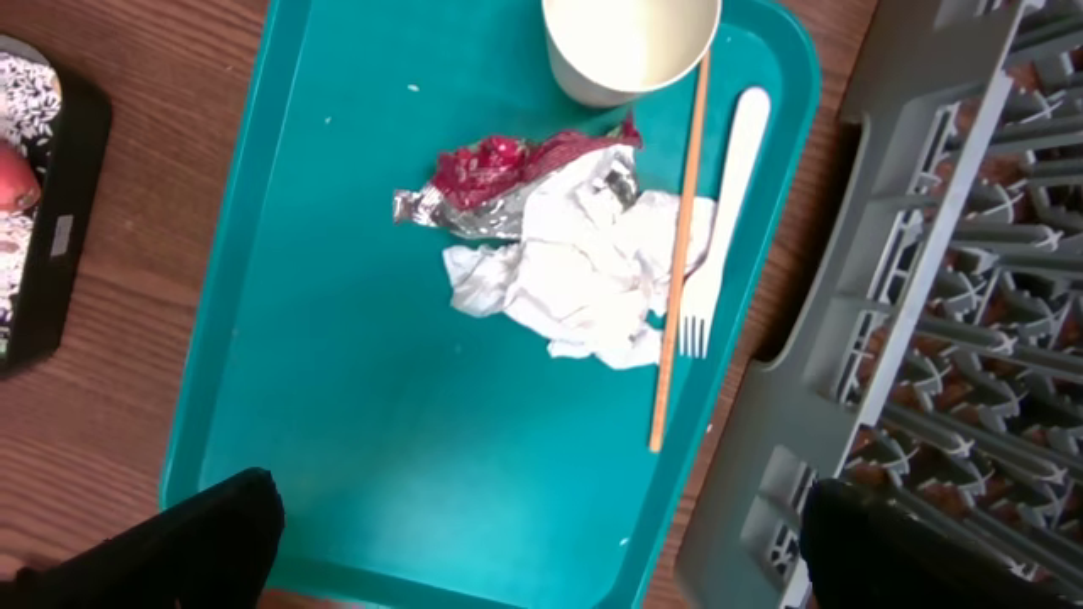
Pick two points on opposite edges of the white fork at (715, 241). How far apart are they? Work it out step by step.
True span ~ 15.9 cm
Opposite edges: (686, 353), (756, 87)
Span in the image = sqrt((756 - 686)**2 + (353 - 87)**2) = 275 px
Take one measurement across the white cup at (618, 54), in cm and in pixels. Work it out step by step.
True span ~ 6.5 cm
Opposite edges: (550, 54), (703, 54)
Span in the image = 703 - 550 = 153 px
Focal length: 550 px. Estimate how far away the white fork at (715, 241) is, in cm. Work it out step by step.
Depth = focal length * true span / span in the image = 550 * 15.9 / 275 = 31.8 cm
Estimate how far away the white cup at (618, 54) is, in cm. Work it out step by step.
Depth = focal length * true span / span in the image = 550 * 6.5 / 153 = 23.4 cm
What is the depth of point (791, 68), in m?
0.313
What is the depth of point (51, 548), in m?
0.335
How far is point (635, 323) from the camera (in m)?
0.301
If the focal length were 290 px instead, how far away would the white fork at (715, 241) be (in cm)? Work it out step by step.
Depth = focal length * true span / span in the image = 290 * 15.9 / 275 = 16.8 cm
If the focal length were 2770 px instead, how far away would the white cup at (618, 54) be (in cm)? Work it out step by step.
Depth = focal length * true span / span in the image = 2770 * 6.5 / 153 = 117.7 cm
